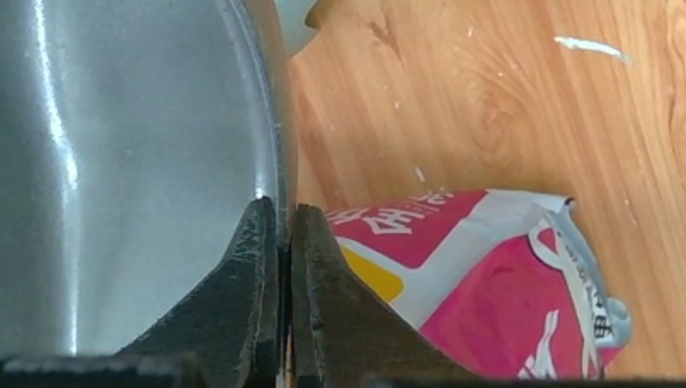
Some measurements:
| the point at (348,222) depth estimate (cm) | 32.3 |
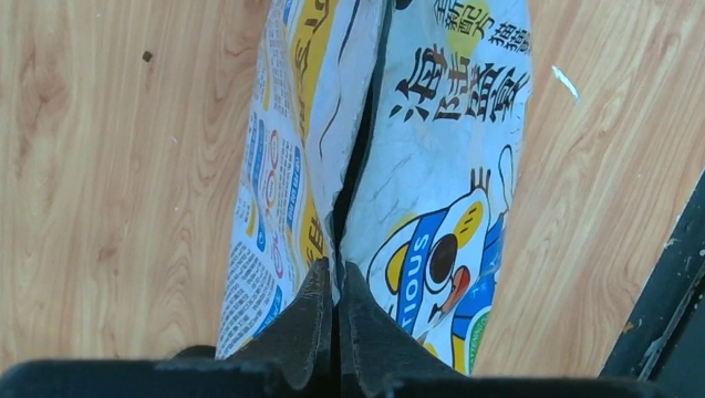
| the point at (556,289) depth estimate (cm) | 38.6 |
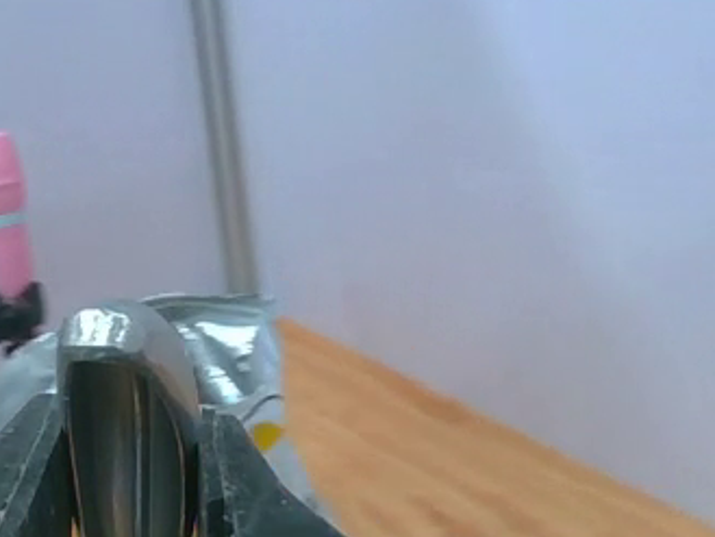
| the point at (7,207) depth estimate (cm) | 67.3 |
